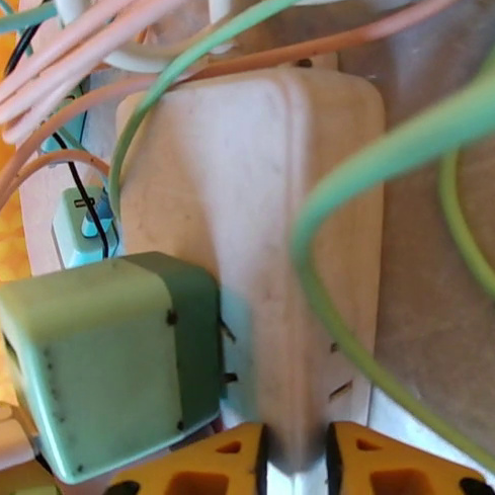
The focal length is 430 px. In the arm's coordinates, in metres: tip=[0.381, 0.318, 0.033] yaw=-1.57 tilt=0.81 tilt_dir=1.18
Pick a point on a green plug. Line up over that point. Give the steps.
Green plug: pixel (102, 365)
Spot straight below the gripper: (307, 422)
Offset right in the picture ≈ -0.015 m
Offset up in the picture ≈ 0.025 m
Picture right, in the arm's axes = (cos(yaw), sin(yaw)) = (cos(-1.57), sin(-1.57)) = (0.001, -1.000)
Picture up, in the arm's axes = (-sin(yaw), cos(yaw)) = (1.000, 0.001)
Move = offset right × picture right + offset up × picture up = -0.015 × (0.001, -1.000) + 0.025 × (1.000, 0.001) = (0.025, 0.015) m
Goal = tip + move = (0.381, 0.318) + (0.025, 0.015) = (0.406, 0.333) m
Distance to move = √(0.025² + 0.015²) = 0.029 m
Lined up already (within 0.02 m)? 0.029 ≥ 0.02, so no
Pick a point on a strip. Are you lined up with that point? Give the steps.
Strip: pixel (264, 183)
Spot straight below the gripper: (307, 422)
Offset right in the picture ≈ -0.004 m
Offset up in the picture ≈ 0.056 m
Picture right, in the arm's axes = (cos(yaw), sin(yaw)) = (cos(-1.57), sin(-1.57)) = (0.001, -1.000)
Picture up, in the arm's axes = (-sin(yaw), cos(yaw)) = (1.000, 0.001)
Move = offset right × picture right + offset up × picture up = -0.004 × (0.001, -1.000) + 0.056 × (1.000, 0.001) = (0.056, 0.004) m
Goal = tip + move = (0.381, 0.318) + (0.056, 0.004) = (0.437, 0.322) m
Distance to move = √(0.056² + 0.004²) = 0.056 m
Lined up (within 0.02 m)? 0.056 ≥ 0.02, so no
